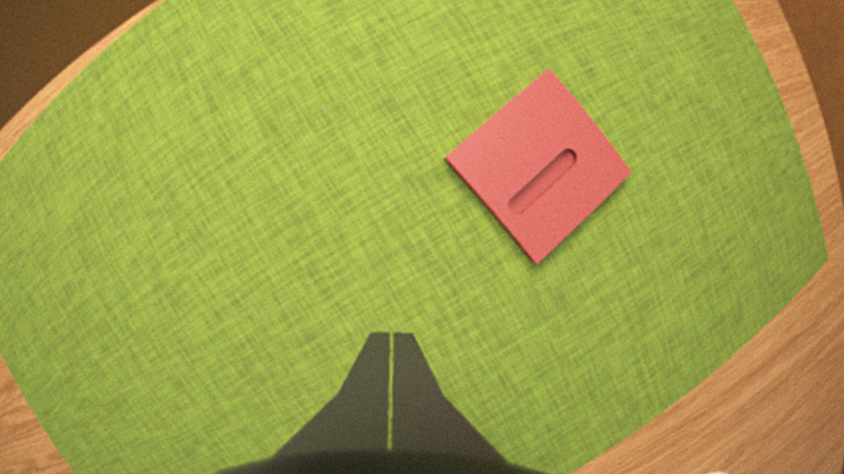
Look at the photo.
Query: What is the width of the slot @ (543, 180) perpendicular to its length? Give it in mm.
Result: 10 millimetres
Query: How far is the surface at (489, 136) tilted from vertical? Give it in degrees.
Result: 90 degrees
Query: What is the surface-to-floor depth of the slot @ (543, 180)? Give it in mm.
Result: 6 millimetres
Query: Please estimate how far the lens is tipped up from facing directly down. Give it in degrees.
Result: 5 degrees
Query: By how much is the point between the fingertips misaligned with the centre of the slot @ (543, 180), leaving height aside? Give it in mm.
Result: 95 millimetres
